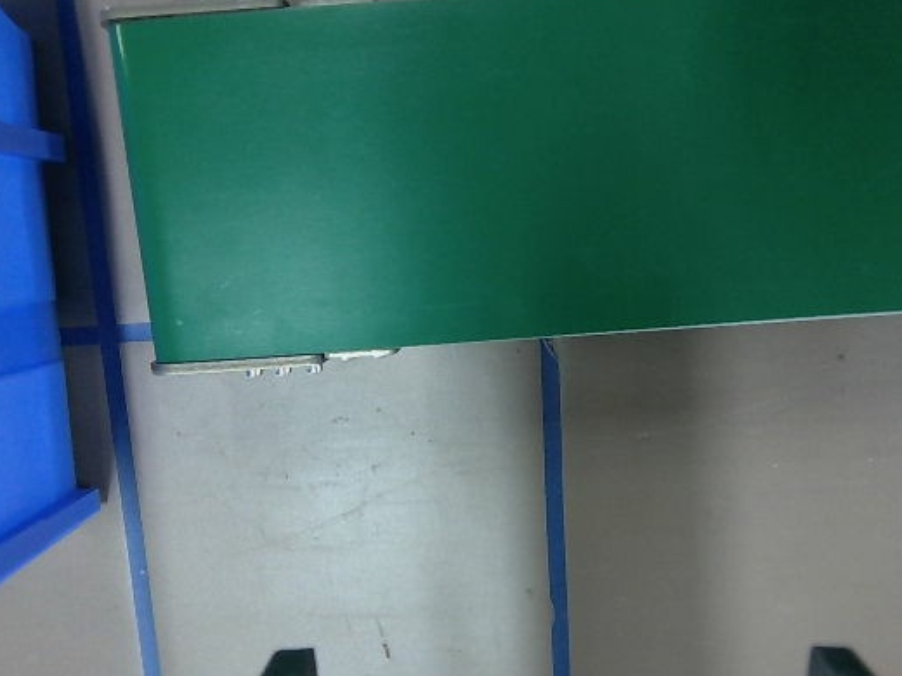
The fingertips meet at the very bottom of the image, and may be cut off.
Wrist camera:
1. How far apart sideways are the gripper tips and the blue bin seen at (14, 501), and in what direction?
24.7 centimeters left
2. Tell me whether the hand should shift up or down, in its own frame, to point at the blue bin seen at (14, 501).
down
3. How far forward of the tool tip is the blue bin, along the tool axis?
~21.9 centimeters
